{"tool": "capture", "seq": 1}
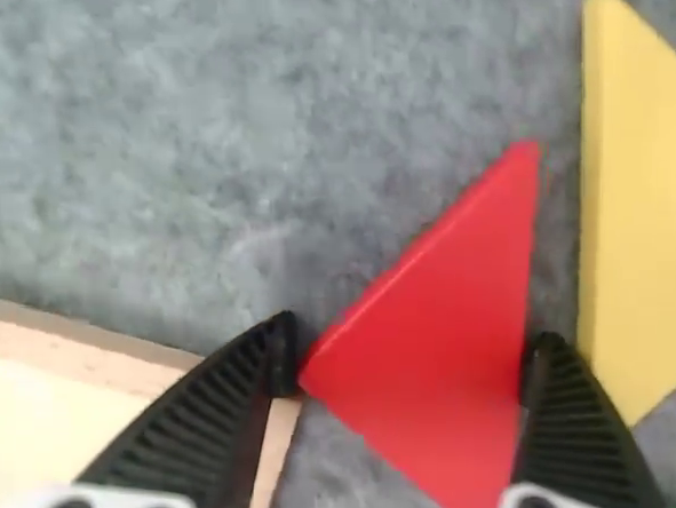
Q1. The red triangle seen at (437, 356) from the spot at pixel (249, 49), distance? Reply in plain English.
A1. They're about 3.0 inches apart.

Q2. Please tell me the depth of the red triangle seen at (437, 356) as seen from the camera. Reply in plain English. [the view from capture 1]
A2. Looks like 4.5 inches.

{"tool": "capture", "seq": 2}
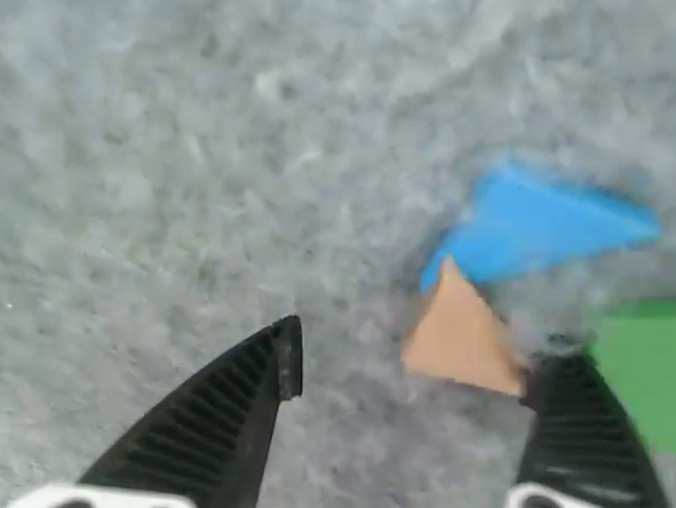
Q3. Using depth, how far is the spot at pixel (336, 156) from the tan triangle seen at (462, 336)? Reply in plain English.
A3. Around 1.9 inches.

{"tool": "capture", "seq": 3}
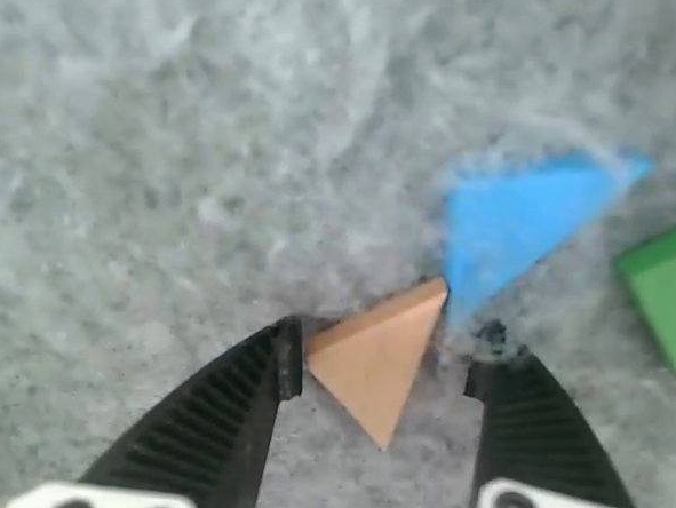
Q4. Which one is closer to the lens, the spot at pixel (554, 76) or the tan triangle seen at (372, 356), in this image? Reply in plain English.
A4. I'd say the spot at pixel (554, 76).

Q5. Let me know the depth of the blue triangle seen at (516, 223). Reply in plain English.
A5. Somewhere near 3.8 inches.

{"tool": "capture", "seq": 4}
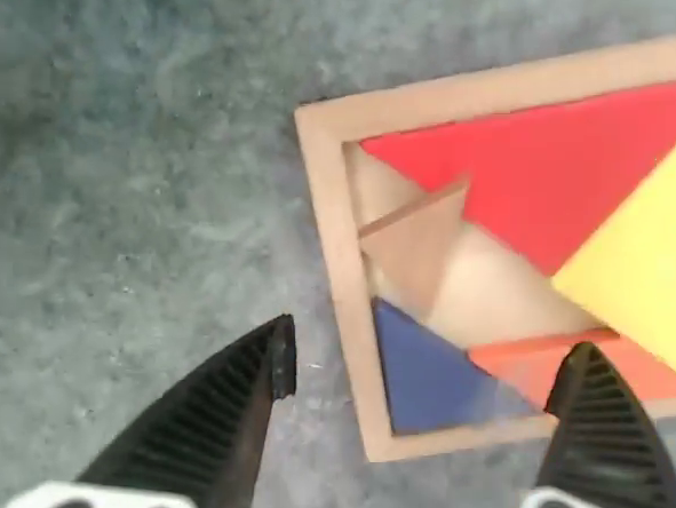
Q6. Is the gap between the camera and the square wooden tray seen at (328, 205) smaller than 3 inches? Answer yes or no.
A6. no

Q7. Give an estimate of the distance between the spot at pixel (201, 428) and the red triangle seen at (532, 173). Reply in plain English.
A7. I get 4.0 inches.

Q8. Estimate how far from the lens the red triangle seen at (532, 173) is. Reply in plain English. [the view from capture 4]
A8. 5.4 inches or so.

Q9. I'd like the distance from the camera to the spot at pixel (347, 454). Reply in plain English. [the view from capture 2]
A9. It's 5.9 inches away.

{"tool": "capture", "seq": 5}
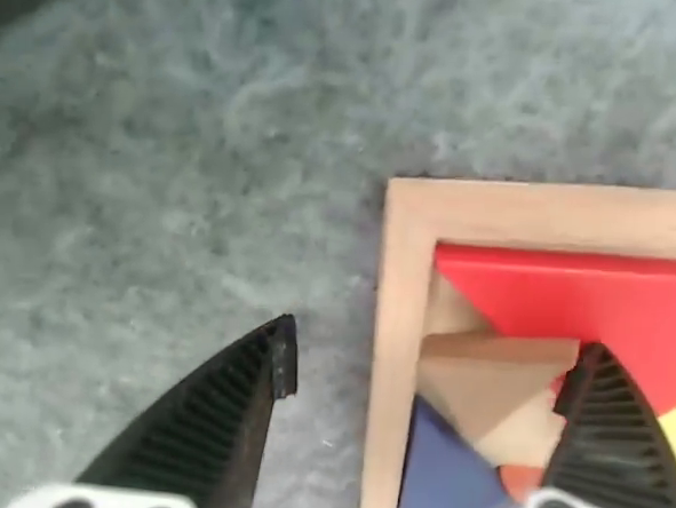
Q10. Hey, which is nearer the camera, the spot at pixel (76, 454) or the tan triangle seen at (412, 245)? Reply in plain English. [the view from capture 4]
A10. The tan triangle seen at (412, 245) is the nearer one.

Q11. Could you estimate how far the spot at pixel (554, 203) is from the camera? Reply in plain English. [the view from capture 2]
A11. I'd estimate 4.0 inches.

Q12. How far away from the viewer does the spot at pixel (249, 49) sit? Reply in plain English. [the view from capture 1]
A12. 4.2 inches or so.

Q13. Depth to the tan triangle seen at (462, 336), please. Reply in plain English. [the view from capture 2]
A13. The tan triangle seen at (462, 336) sits about 4.6 inches away.

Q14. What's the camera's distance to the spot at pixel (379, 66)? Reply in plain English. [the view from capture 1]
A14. About 4.2 inches.

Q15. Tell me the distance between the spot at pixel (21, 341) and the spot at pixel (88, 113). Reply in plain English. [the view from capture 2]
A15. I get 3.1 inches.

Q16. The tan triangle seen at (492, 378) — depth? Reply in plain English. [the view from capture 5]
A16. 4.7 inches, roughly.

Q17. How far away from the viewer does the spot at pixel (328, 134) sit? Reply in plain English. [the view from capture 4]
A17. Estimated at 5.2 inches.

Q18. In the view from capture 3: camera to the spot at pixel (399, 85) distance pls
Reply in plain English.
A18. It's about 3.6 inches away.

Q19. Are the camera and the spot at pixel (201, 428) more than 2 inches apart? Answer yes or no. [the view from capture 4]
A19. yes

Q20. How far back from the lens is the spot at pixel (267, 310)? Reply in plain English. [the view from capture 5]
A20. 5.0 inches or so.

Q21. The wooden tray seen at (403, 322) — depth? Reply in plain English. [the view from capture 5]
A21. I'd estimate 4.5 inches.

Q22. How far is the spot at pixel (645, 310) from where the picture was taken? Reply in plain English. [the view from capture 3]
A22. Depth: 3.9 inches.

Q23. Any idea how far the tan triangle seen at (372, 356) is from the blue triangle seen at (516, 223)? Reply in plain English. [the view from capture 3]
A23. My estimate is 1.6 inches.

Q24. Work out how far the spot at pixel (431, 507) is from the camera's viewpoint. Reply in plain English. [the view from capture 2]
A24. 6.1 inches, roughly.

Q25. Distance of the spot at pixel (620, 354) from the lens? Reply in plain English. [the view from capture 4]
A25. It's 6.4 inches away.

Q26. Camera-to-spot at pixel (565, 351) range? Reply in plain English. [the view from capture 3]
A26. That's 4.5 inches.

